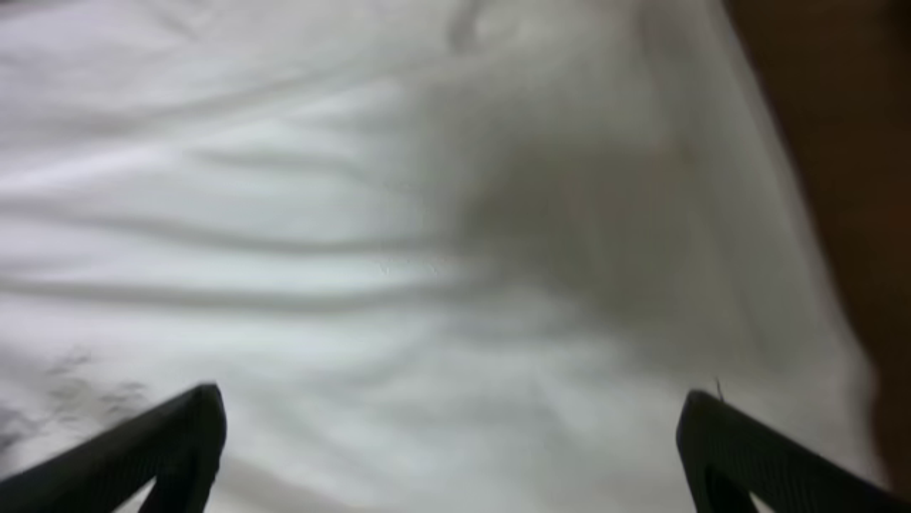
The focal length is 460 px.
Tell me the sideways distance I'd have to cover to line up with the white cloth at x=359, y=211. left by 43 mm
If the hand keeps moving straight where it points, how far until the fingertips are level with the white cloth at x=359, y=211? 129 mm
